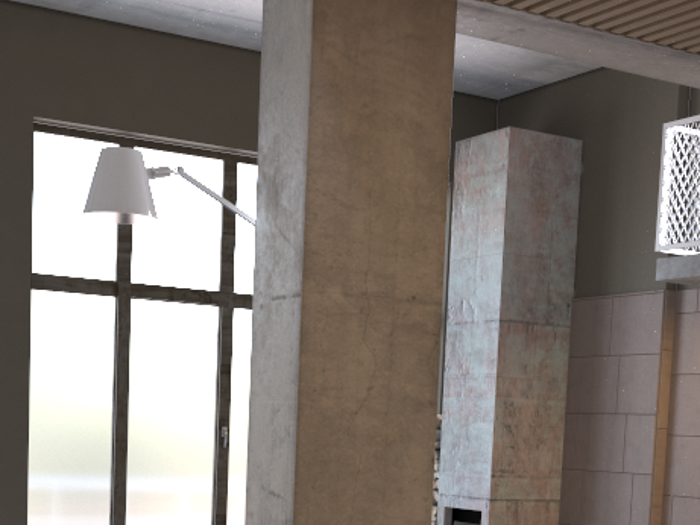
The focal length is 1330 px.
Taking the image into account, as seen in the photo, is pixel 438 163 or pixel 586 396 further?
pixel 586 396

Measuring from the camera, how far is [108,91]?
37.8 feet

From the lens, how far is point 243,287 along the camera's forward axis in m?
12.2

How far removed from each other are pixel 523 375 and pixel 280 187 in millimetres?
7837

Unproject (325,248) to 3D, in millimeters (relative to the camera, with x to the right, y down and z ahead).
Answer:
(-75, -40, 4229)

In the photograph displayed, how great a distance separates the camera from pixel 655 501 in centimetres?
1105

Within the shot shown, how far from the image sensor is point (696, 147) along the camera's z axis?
10.6m

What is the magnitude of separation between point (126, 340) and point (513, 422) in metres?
3.46

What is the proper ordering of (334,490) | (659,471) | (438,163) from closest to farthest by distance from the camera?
(334,490)
(438,163)
(659,471)

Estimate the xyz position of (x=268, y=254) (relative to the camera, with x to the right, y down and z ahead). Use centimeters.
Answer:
(-26, -2, 439)

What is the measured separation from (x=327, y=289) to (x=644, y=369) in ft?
24.9

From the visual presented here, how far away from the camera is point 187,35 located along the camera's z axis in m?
11.9

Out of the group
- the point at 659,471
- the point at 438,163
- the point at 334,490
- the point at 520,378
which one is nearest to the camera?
the point at 334,490

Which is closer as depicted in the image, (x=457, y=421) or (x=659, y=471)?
(x=659, y=471)

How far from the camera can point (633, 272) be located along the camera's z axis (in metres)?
11.6

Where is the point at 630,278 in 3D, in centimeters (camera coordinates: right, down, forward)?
(239, 14, 1164)

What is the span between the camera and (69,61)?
1137 cm

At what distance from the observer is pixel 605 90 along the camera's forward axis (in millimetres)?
12256

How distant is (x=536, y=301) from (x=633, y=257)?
3.06 feet

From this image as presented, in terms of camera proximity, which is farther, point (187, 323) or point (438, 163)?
point (187, 323)

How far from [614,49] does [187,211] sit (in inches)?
289

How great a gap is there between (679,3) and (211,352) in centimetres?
790

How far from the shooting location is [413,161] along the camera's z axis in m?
4.43
